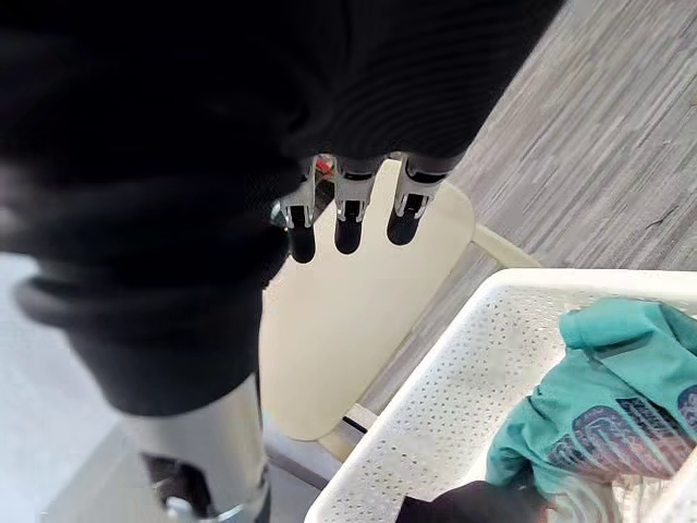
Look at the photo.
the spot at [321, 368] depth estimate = 44 cm.
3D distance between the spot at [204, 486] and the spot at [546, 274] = 33 cm.
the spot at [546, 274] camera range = 31 cm.
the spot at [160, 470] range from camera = 7 cm.
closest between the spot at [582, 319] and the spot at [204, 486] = The spot at [204, 486].
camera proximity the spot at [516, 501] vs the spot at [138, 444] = The spot at [138, 444].
